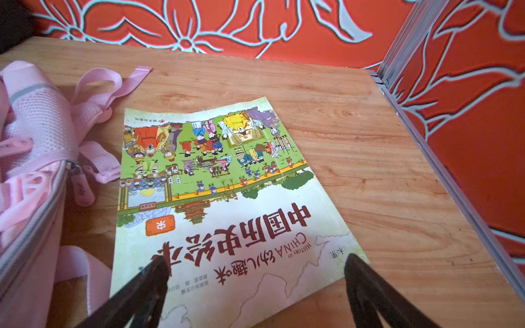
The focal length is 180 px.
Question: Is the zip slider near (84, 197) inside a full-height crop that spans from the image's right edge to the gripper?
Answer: no

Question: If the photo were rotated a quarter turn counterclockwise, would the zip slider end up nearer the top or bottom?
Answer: bottom

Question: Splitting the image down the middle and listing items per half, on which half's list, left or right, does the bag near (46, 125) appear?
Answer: left

